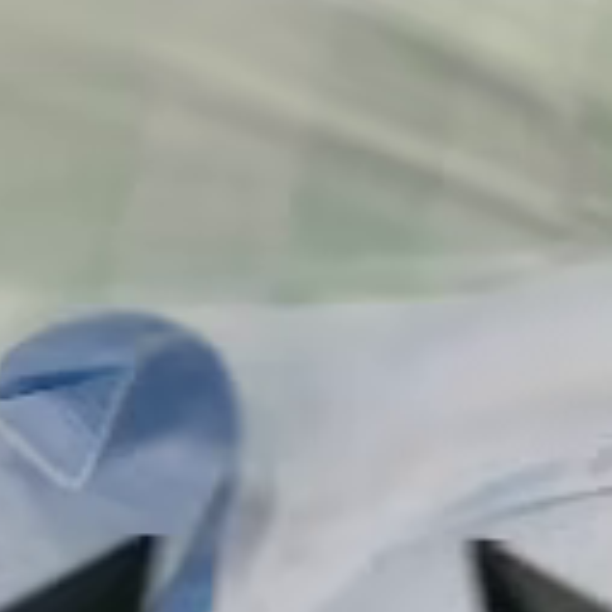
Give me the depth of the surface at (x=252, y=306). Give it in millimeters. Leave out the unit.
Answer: 272
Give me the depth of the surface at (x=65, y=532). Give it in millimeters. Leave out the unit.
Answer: 250
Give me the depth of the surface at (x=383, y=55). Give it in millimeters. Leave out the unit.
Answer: 288
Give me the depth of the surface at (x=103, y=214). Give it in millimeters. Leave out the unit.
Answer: 254
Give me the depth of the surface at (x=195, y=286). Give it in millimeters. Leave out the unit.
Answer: 265
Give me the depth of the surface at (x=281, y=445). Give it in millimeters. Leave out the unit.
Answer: 277
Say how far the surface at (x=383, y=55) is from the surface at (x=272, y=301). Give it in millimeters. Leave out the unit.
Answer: 67
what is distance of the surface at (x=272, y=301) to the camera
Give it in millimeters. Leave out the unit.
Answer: 275
